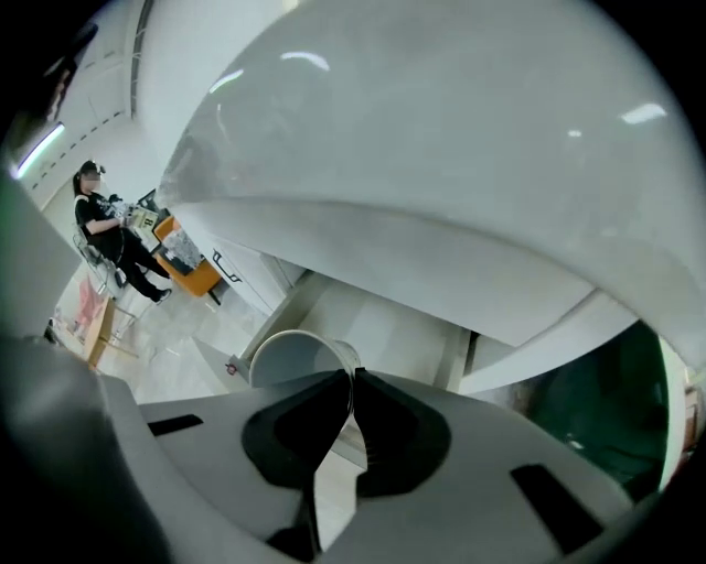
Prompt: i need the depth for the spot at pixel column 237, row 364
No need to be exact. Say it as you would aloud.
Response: Seventeen centimetres.

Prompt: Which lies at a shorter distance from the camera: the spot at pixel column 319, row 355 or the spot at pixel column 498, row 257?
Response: The spot at pixel column 498, row 257.

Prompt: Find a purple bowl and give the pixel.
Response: Not in view.

